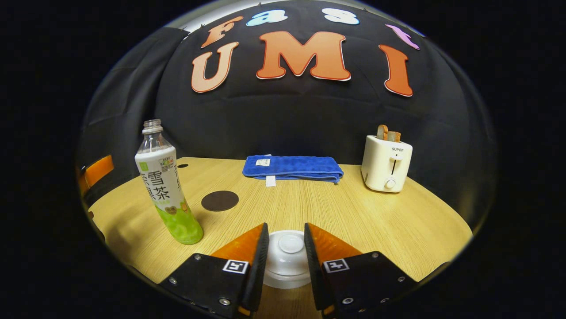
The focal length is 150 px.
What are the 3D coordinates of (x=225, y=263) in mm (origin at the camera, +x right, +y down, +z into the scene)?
(-37, 71, 61)

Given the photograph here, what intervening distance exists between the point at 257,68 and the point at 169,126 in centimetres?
68.6

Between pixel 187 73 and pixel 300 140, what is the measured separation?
30.27 inches

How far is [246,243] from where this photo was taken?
0.101 meters

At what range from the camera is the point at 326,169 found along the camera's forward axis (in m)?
0.512

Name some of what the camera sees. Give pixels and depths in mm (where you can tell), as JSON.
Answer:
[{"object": "teacup lid", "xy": [289, 250], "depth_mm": 118}, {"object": "water bottle", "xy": [166, 191]}]

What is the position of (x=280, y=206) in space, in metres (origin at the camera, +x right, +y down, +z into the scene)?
(-0.008, 0.117, 0.328)

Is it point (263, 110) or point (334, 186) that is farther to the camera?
point (263, 110)

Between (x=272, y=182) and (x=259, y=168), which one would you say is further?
(x=259, y=168)

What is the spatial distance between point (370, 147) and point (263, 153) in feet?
1.541

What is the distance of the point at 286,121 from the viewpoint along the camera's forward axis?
1.939 ft

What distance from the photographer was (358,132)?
1.814 feet

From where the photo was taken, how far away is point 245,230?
0.233m

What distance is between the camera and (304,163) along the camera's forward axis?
57.5cm

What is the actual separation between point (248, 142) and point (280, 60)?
1.522 feet

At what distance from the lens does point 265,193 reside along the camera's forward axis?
15.49 inches

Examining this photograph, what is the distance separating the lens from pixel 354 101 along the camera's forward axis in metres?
0.493
